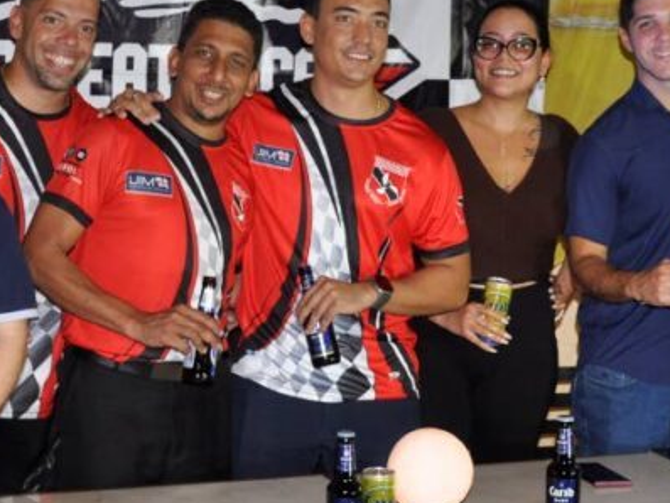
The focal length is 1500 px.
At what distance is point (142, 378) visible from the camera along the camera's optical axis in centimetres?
309

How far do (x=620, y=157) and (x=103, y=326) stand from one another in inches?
48.9

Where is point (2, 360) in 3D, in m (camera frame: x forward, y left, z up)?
(2.76, 0.61, -0.20)

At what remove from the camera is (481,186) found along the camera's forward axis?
11.6ft

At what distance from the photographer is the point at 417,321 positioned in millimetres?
3465

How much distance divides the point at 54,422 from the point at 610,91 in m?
1.99

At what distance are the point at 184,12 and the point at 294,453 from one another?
127cm

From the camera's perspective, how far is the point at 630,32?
3531 millimetres

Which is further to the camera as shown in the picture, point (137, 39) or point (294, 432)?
point (137, 39)

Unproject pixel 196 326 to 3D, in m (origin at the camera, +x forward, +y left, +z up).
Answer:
(2.98, 0.28, -0.15)

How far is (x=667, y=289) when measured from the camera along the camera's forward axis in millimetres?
3231

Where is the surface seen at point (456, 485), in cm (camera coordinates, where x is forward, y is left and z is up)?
(267, -21, -41)

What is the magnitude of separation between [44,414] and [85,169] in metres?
0.60

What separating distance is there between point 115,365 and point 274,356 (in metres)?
0.33

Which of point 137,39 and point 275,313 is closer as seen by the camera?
point 275,313

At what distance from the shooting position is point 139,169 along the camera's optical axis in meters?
3.13

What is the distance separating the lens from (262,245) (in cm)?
323

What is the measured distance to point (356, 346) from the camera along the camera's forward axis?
318cm

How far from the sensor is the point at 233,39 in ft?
10.5

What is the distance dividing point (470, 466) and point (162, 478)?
74 centimetres

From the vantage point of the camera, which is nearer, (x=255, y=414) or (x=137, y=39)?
(x=255, y=414)
